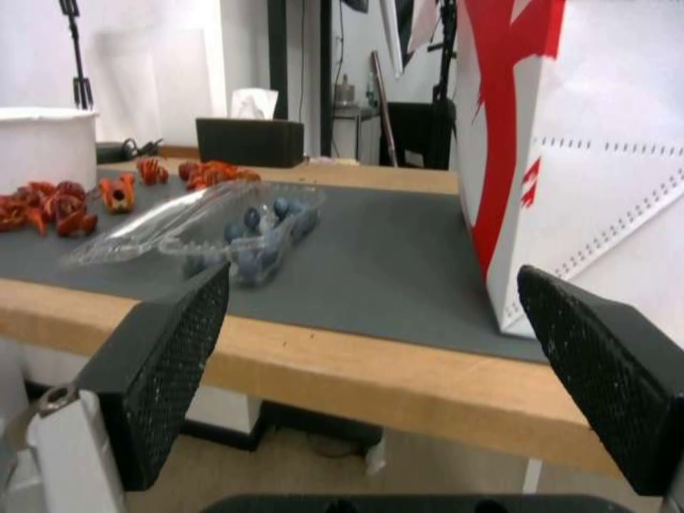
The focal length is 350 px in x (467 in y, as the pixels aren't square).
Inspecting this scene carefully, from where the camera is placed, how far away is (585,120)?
19.2 centimetres

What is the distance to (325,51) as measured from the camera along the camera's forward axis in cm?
140.5

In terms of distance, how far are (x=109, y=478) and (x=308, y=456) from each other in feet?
3.97

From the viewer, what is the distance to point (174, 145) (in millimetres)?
906

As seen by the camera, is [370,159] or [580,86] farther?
[370,159]

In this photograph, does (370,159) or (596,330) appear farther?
(370,159)

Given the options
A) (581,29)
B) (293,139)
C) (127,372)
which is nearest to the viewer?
(127,372)

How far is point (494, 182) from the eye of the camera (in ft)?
0.83

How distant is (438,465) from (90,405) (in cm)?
125.0

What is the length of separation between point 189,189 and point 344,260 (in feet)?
1.12

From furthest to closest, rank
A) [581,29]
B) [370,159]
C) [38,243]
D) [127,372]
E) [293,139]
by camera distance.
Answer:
[370,159]
[293,139]
[38,243]
[581,29]
[127,372]

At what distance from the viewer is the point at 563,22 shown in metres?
0.18

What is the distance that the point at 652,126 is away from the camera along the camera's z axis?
18.7 centimetres

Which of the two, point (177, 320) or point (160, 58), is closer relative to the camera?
point (177, 320)

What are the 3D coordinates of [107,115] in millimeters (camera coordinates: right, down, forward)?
(-667, -302, 972)

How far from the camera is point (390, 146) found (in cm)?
263.9

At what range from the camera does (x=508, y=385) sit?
0.19 metres

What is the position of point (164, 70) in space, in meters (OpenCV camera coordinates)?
(-0.452, -0.352, 0.866)

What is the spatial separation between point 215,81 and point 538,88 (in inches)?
32.91

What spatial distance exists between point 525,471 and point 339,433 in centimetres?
56.6

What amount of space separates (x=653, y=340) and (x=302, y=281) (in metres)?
0.24

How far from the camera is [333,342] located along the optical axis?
22.7cm

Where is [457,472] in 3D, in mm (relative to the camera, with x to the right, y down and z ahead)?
(373, 530, 1131)
